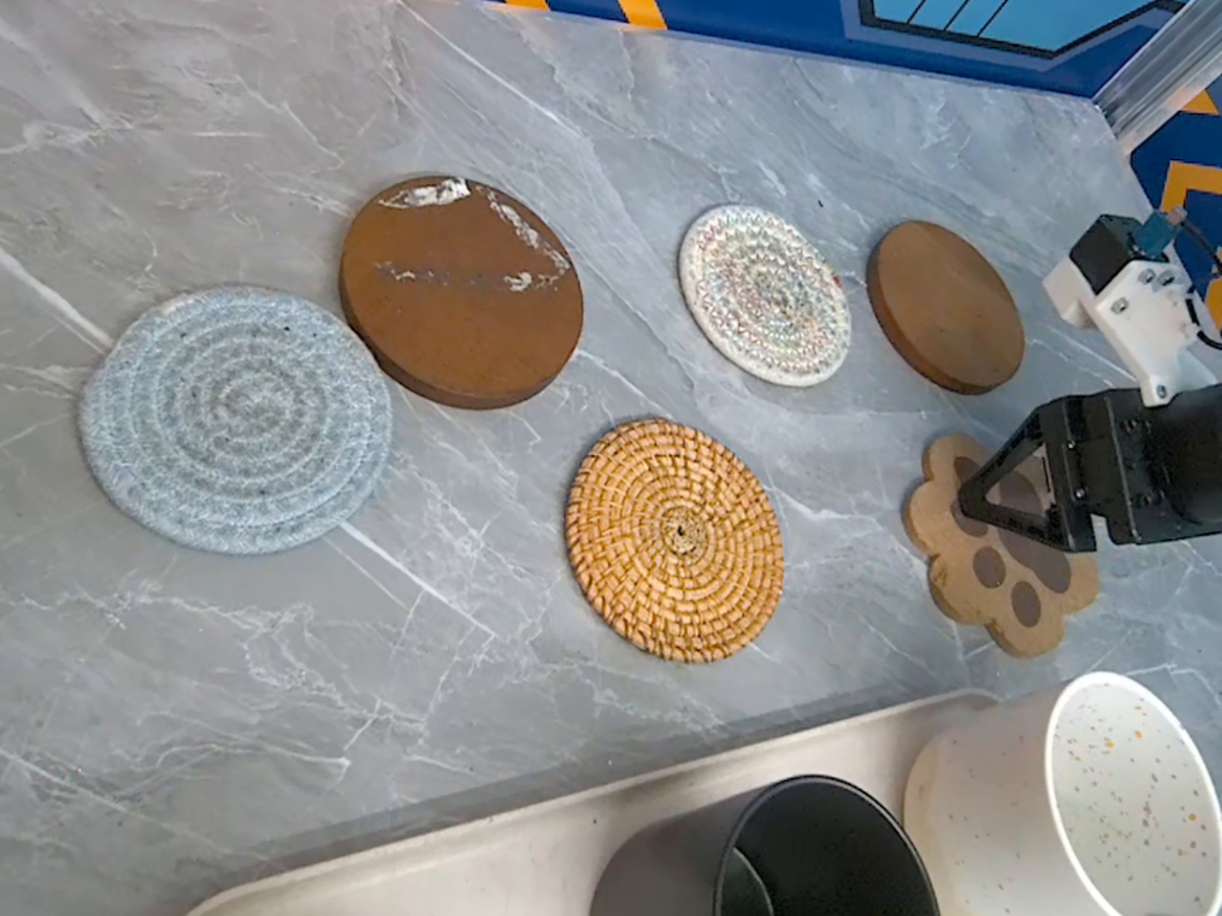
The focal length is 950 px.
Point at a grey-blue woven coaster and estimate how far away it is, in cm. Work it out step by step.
Position in the image: (236, 419)
Endpoints: (235, 287), (235, 555)
Size in the image = 555 - 287 = 268 px
Actual size ≈ 10.5 cm
Depth = focal length × actual size / size in the image = 950 × 10.5 / 268 = 37.2 cm
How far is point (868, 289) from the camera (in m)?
0.56
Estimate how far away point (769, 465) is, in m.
0.47
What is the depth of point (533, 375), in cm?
42.3
